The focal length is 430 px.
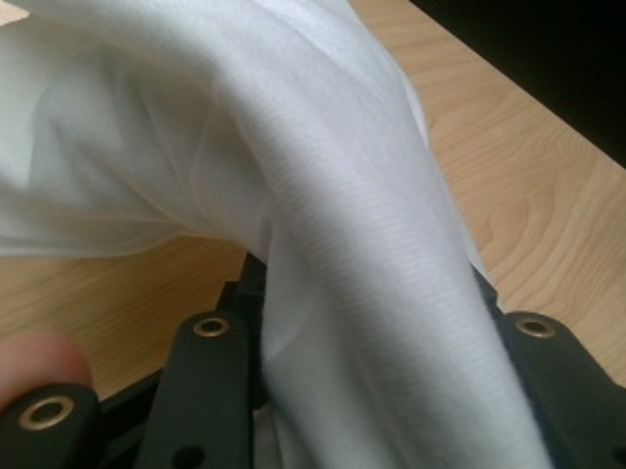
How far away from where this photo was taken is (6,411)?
0.201 feet

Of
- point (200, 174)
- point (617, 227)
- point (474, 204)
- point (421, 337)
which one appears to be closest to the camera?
point (421, 337)

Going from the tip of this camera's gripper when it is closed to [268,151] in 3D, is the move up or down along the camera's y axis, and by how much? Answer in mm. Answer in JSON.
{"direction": "up", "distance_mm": 21}

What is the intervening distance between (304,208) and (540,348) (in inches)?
1.82

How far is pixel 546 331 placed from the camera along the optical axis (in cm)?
7.6

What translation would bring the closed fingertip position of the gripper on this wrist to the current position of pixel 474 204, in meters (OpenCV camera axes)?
(0.109, -0.030, 0.196)

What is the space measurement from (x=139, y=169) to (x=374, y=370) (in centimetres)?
7.0

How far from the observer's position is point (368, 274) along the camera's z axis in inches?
2.44

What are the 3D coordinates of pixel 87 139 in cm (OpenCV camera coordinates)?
(-5.3, -2.2, 9.9)

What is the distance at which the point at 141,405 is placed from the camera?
73mm

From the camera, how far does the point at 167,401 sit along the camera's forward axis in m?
0.06

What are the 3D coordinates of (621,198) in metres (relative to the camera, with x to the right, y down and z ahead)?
(0.273, -0.032, 0.376)

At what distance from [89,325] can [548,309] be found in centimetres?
26.3

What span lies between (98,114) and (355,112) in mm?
62

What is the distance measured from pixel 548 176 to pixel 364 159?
35.1 cm

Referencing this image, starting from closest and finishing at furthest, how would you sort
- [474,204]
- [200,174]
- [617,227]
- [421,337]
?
[421,337] → [200,174] → [474,204] → [617,227]

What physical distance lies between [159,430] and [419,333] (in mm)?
37

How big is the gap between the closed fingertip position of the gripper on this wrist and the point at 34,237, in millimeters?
100

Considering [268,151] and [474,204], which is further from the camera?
[474,204]

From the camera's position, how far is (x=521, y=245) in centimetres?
29.8

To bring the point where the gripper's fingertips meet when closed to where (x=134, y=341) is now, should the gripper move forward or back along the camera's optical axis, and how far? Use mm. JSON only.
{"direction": "forward", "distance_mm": 73}

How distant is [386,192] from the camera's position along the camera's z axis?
0.07 meters

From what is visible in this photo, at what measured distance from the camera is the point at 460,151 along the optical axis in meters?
0.34

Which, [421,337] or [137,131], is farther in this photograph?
[137,131]

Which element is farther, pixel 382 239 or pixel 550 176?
pixel 550 176

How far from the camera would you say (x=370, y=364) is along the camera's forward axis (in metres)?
0.06

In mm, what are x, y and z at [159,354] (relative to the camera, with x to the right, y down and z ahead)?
(-68, 53, 186)
